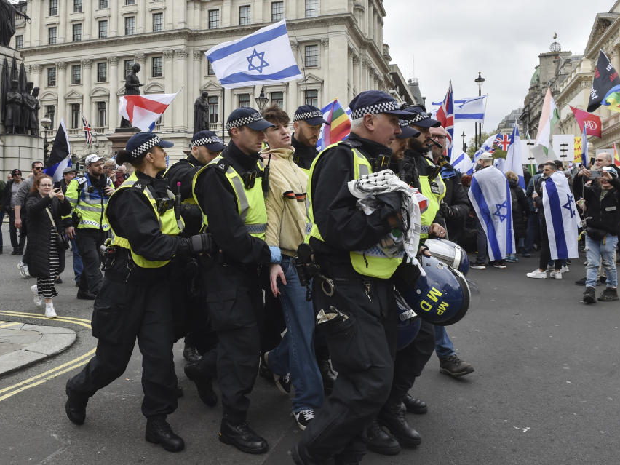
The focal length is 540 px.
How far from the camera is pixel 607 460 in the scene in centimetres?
316

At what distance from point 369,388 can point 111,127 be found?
60.7 metres

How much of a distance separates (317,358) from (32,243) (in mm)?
4477

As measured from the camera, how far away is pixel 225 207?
3.29 m

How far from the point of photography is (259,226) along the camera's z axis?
3.51 m

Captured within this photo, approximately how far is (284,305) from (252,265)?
1.24ft

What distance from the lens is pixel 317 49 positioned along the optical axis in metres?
52.9

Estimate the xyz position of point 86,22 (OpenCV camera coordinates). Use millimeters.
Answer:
(-24989, -23400, 60294)

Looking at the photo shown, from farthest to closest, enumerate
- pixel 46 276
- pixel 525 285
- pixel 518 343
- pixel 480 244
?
pixel 480 244 > pixel 525 285 > pixel 46 276 > pixel 518 343

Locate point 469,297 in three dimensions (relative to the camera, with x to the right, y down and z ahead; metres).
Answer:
(0.90, 0.37, 3.09)

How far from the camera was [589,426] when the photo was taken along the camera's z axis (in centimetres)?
363

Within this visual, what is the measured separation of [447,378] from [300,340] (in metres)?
1.69

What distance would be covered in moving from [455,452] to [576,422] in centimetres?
103

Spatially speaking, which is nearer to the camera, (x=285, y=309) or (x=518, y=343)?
(x=285, y=309)

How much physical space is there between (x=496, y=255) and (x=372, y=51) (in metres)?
54.9

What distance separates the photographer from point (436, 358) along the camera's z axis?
5.21 meters

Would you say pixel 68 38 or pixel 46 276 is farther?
pixel 68 38

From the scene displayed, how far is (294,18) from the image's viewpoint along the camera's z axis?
2112 inches

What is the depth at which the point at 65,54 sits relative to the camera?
6098cm

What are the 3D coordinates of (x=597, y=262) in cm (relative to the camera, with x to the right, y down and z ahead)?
(407, 42, 775)

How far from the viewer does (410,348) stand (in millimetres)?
3469

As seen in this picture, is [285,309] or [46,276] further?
[46,276]

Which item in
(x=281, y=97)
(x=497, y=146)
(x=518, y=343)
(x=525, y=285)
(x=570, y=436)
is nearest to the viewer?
(x=570, y=436)
